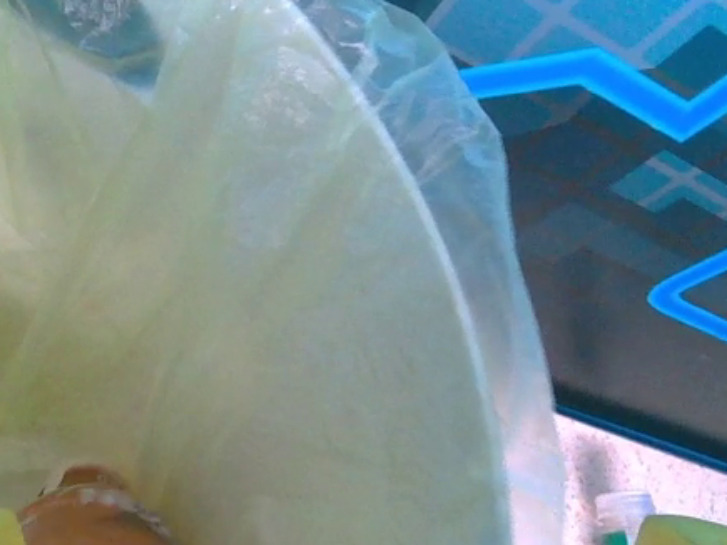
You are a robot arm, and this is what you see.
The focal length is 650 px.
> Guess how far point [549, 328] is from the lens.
about 45.7 centimeters
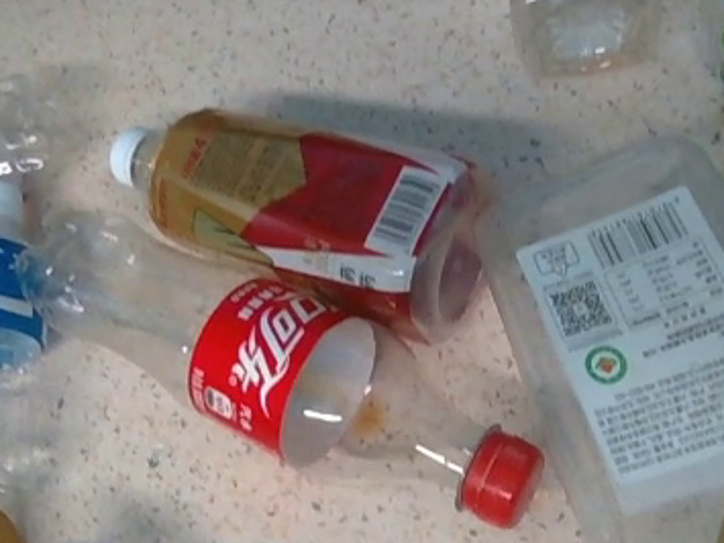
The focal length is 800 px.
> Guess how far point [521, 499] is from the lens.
about 26.3 centimeters
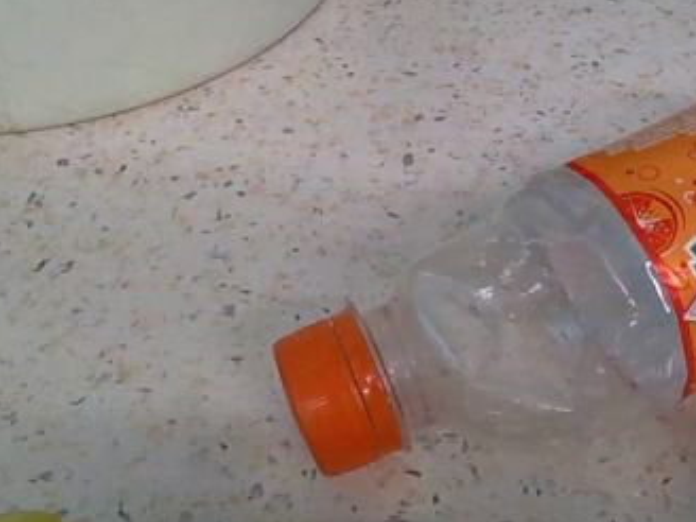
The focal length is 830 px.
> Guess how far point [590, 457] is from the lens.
about 17.3 centimeters
